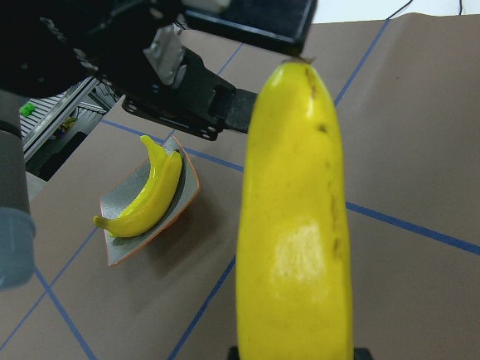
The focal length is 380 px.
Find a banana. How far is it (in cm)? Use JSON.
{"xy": [293, 285], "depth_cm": 13.1}
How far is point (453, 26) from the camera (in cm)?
65.2
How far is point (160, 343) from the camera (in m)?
0.573
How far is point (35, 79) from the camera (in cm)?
17.3
